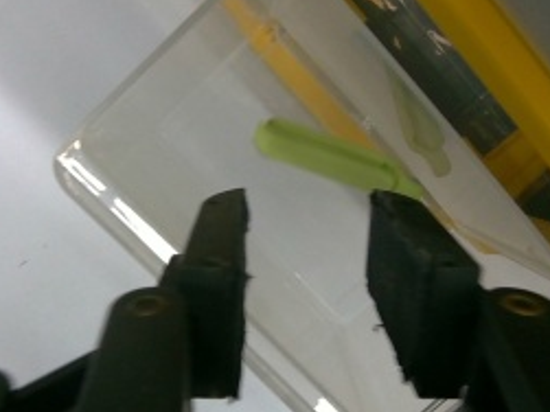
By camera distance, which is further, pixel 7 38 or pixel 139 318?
pixel 7 38

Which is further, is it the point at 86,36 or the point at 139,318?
the point at 86,36

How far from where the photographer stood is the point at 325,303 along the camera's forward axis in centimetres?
32.6

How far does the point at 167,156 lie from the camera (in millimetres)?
306

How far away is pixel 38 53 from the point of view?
0.962 ft

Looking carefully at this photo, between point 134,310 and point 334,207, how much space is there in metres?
0.253

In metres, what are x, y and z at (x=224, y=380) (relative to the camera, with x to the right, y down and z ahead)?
(-0.009, 0.029, 0.081)

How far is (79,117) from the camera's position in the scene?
0.985ft

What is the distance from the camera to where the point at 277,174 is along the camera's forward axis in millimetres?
312

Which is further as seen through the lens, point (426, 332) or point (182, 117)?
point (182, 117)

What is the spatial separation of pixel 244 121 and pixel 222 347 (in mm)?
241

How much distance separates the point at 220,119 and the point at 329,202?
9.0 cm

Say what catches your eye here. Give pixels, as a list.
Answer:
- pulled-out clear plastic drawer (167, 156)

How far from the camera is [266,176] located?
1.024 ft

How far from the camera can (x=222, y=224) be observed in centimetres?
9.5

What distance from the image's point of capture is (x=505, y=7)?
97mm

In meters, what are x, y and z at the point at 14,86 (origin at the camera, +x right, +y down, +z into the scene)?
(-0.164, -0.075, 0.295)

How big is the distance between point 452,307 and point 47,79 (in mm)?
292
